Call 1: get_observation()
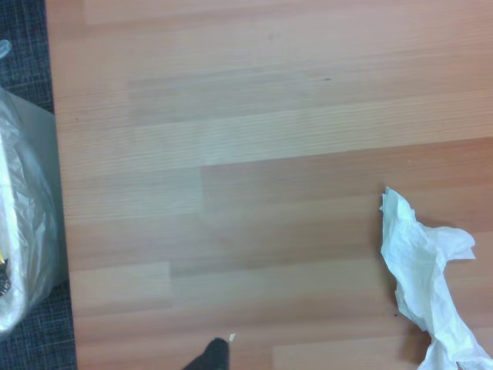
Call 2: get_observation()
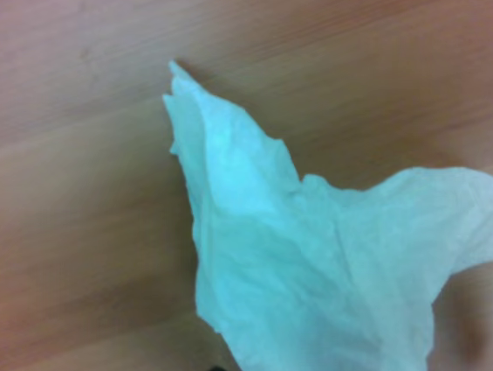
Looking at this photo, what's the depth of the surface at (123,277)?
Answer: Approx. 13.0cm.
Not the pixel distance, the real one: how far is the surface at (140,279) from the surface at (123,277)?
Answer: Approx. 0.4cm.
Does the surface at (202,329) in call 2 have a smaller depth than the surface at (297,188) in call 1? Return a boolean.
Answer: True
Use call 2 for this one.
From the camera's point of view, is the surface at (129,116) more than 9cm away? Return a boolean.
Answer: True
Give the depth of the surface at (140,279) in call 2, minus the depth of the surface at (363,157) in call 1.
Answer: -27.2cm.
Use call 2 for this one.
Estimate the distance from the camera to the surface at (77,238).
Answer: Approx. 12.8cm.
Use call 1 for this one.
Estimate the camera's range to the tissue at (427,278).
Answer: Approx. 37.9cm.
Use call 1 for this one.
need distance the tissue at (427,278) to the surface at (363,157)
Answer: Approx. 11.3cm.
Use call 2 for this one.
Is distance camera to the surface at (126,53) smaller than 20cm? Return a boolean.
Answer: True
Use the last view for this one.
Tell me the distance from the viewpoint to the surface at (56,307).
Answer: Approx. 13.1cm.
